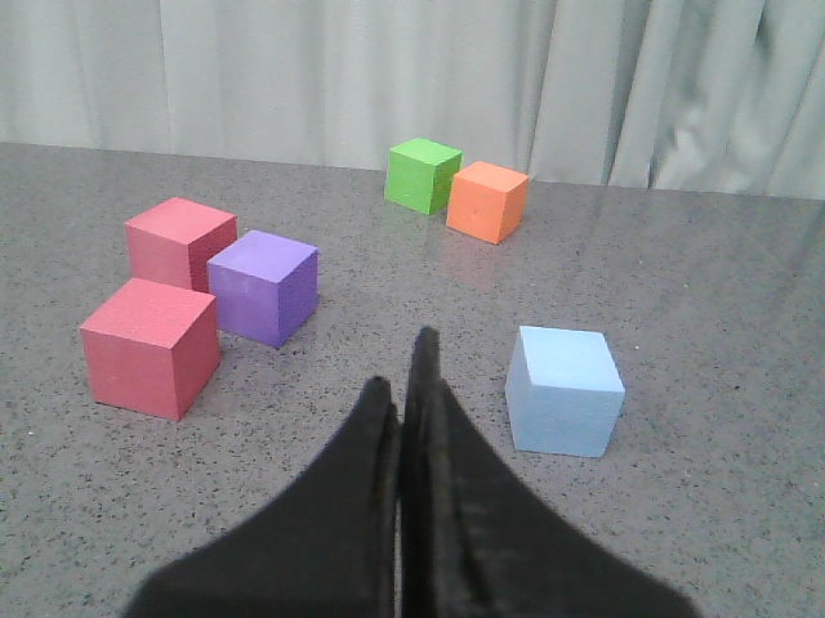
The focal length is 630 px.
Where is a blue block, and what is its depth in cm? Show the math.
Pixel: (565, 392)
Opposite edges: (559, 452), (570, 332)
Size in the image = sqrt((570 - 559)^2 + (452 - 332)^2) = 121 px
True size ≈ 8.0 cm
Depth = focal length * true size / size in the image = 630 * 8.0 / 121 = 41.7 cm
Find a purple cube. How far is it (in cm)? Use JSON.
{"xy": [264, 276], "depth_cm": 45.2}
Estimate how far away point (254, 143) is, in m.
0.765
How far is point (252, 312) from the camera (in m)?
0.468
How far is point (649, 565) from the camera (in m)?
0.356
